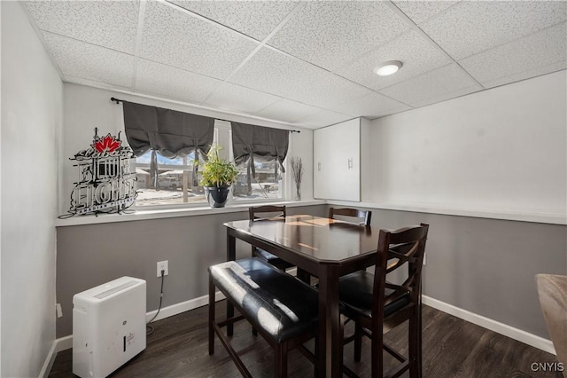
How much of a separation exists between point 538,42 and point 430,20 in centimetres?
82

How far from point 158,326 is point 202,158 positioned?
1680 millimetres

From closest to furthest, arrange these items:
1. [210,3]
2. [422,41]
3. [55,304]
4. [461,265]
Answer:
[210,3] → [422,41] → [55,304] → [461,265]

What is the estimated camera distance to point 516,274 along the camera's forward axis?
1.91 meters

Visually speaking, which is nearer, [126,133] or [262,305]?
[262,305]

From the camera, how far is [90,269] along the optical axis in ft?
6.19

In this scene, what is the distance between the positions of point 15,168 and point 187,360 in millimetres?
1534

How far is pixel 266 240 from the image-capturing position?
4.67 ft

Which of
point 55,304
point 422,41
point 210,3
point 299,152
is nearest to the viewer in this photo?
point 210,3

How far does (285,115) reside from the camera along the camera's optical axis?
2.99 m

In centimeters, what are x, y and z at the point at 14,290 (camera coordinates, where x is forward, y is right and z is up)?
(109, -124, -47)

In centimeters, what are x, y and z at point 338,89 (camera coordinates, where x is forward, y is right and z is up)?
(217, 51, 92)

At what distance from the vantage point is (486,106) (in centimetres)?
220

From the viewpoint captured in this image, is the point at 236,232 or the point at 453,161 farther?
the point at 453,161

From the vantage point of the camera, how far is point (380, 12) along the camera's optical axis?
4.01 ft

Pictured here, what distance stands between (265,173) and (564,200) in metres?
2.88

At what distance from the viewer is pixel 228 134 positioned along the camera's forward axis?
293 centimetres

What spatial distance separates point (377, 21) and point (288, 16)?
49 centimetres

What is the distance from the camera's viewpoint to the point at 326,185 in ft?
11.5

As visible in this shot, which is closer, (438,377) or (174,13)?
(174,13)

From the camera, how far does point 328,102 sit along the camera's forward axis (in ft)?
8.25

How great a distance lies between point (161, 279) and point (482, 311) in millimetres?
2894

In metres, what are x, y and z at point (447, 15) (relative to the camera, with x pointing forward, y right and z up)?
(1.24, 0.86, 0.91)
